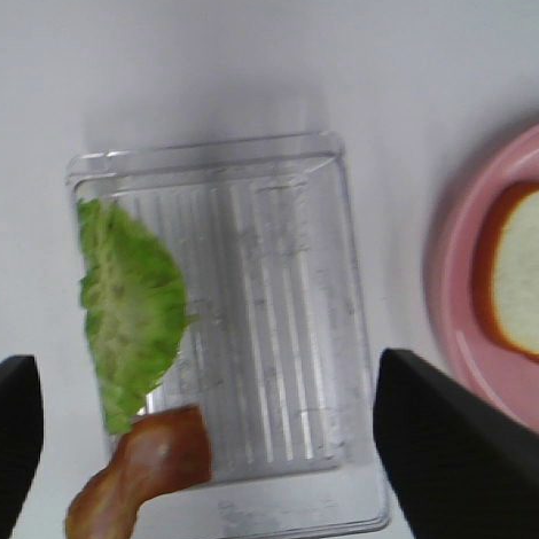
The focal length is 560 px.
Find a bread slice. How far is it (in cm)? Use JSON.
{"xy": [523, 282], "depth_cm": 30.1}
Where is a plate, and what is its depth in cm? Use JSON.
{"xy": [531, 391], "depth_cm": 32.6}
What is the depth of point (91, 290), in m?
0.241
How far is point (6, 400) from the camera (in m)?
0.100
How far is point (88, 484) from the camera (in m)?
0.242
